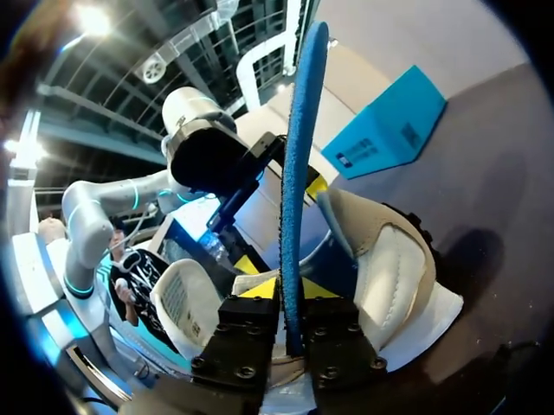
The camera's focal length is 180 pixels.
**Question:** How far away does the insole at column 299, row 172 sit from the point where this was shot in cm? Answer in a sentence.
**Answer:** The camera is 7.2 cm from the insole at column 299, row 172.

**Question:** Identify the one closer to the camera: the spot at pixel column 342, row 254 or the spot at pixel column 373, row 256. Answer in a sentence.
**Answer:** The spot at pixel column 373, row 256 sits closer.

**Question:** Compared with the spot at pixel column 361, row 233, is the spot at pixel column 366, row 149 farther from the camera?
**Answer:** yes

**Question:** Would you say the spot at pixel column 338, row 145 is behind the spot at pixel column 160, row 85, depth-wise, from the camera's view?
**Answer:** no

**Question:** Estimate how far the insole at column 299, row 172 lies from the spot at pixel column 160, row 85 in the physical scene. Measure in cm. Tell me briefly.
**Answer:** Around 491.8 cm.

